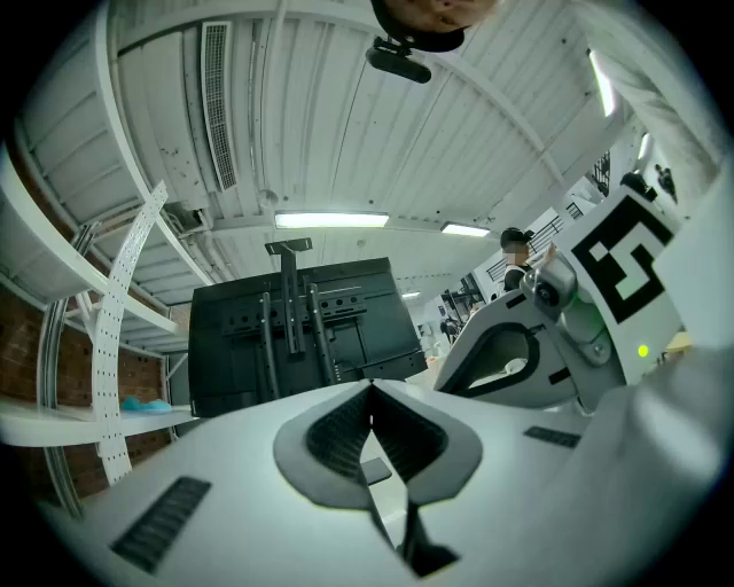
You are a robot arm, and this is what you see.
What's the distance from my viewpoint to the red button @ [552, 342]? not found
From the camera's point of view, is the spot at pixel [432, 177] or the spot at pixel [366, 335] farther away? the spot at pixel [432, 177]
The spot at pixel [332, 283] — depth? approx. 859 millimetres
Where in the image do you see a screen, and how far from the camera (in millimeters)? [304, 334], 701 millimetres
